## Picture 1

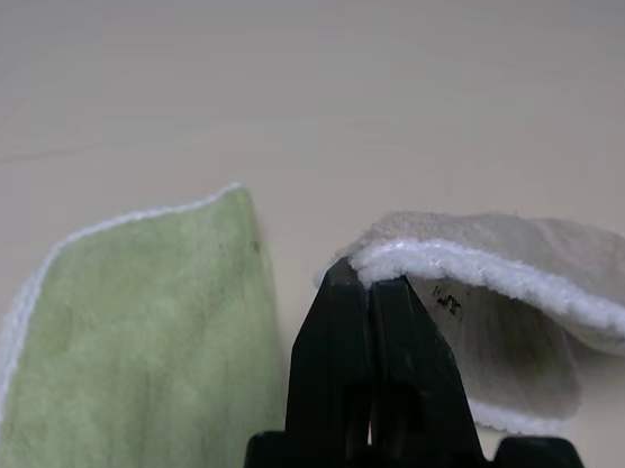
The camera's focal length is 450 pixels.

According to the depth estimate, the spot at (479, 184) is 13.9 inches from the camera.
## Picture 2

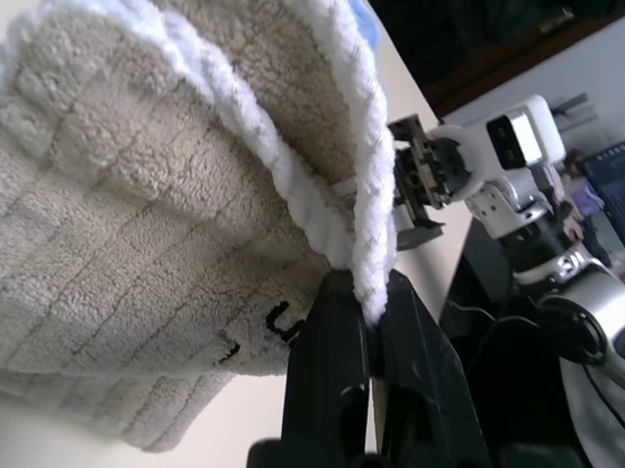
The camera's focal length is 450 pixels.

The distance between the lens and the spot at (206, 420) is 9.9 inches.
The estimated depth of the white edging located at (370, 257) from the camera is 3.7 inches.
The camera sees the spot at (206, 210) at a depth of 4.2 inches.
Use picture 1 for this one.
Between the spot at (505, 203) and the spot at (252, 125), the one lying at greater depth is the spot at (252, 125).
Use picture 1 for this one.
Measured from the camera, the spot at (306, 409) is 2.7 inches away.
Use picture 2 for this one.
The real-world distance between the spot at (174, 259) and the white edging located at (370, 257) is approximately 2.1 inches.
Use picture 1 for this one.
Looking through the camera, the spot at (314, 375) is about 3.0 inches away.
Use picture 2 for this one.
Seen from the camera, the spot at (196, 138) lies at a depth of 4.1 inches.
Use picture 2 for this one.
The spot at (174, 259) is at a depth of 4.5 inches.
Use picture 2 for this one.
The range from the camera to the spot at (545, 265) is 15.8 inches.
